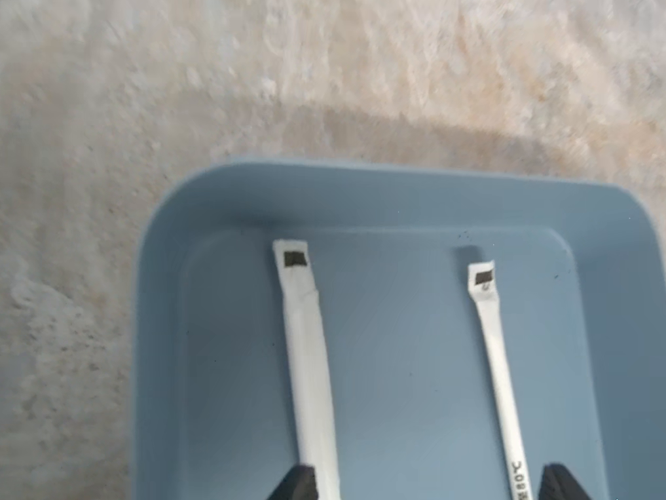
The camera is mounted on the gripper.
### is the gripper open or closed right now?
it's open

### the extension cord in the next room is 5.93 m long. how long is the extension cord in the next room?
5.93 m

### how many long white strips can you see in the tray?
there are two long white strips.

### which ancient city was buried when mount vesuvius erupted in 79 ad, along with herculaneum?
pompeii was buried by that eruption.

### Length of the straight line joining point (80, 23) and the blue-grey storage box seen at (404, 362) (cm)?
about 14 centimeters

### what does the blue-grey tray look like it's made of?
it looks like it's made of plastic.

